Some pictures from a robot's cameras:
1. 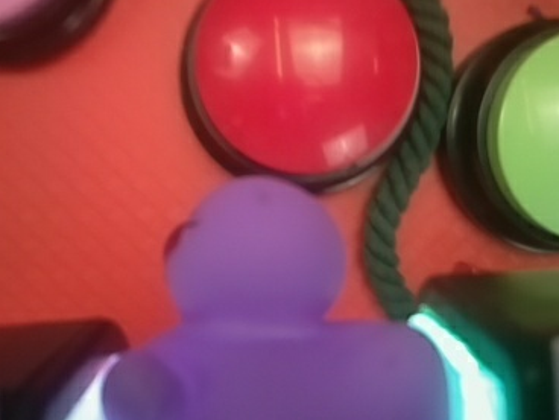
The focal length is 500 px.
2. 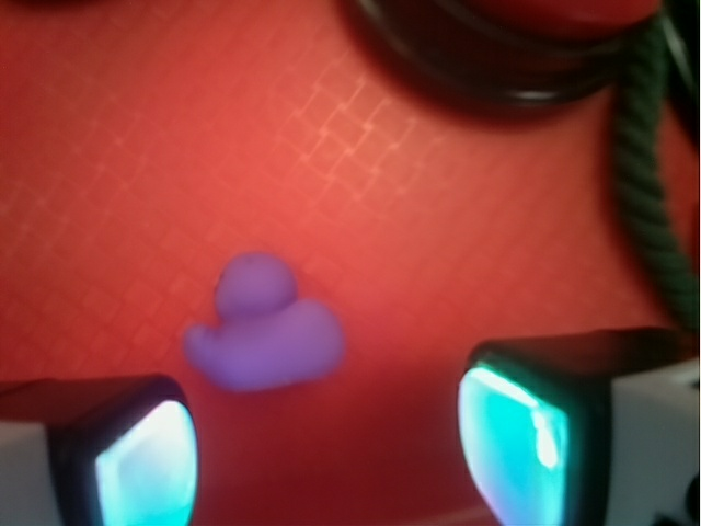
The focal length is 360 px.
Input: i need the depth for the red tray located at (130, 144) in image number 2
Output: Approximately 9 cm
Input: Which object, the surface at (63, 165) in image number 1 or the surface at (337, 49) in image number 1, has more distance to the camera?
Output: The surface at (63, 165) in image number 1
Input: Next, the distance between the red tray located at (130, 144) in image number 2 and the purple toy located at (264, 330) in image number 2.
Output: Approximately 6 cm
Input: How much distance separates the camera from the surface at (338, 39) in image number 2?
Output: Approximately 9 cm
